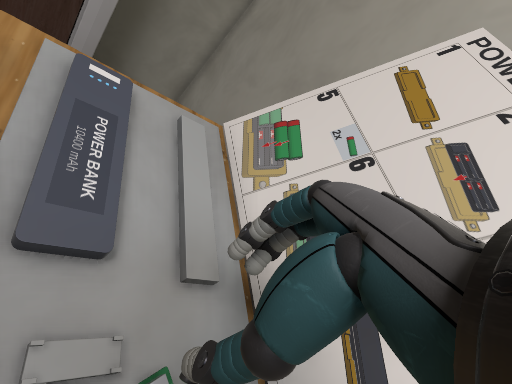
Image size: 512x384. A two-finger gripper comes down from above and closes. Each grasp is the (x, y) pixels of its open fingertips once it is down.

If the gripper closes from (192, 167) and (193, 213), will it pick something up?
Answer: No

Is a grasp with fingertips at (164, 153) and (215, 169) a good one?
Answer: Yes

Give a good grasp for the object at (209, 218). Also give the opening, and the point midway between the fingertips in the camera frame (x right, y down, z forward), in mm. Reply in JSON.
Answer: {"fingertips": [[166, 180], [216, 197]], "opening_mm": 51, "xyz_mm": [-56, -2, 250]}

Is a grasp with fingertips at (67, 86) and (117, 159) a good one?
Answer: No

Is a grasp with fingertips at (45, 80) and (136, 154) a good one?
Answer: Yes

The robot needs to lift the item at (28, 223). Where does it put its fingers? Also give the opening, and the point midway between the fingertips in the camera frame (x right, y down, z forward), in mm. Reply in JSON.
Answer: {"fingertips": [[27, 121], [135, 159]], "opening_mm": 69, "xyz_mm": [-120, -35, 200]}

